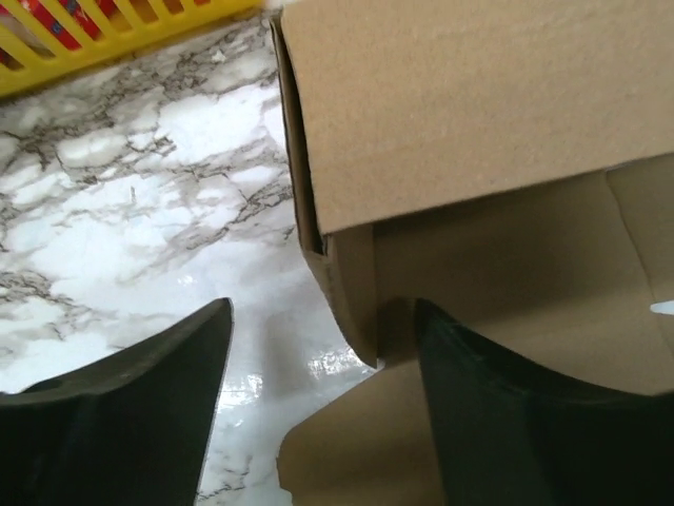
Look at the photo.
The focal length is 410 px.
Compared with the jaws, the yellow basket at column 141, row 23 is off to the left.
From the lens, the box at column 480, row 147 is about 6.7 cm away.
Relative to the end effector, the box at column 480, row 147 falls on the right.
